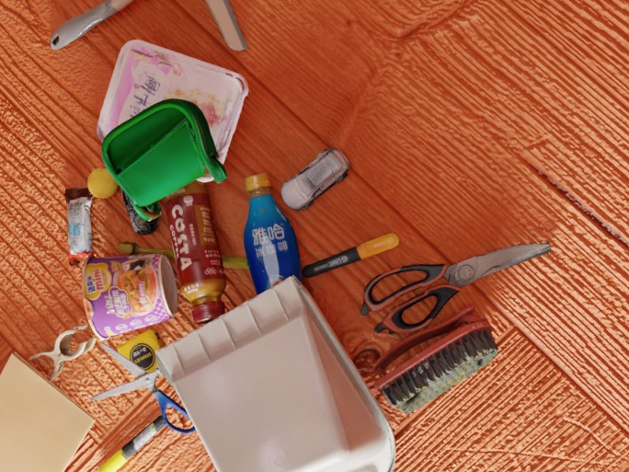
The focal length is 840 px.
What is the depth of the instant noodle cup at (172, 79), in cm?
105.0
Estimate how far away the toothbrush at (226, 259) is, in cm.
108.1
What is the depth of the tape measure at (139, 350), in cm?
110.3
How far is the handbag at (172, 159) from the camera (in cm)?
99.8
